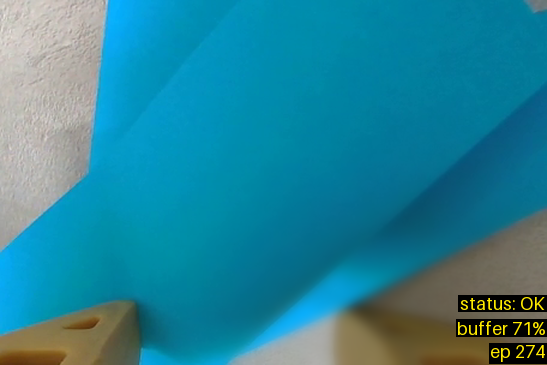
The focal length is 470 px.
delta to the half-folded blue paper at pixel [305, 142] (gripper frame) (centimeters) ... 0.8 right, 4.6 up, 1.4 back
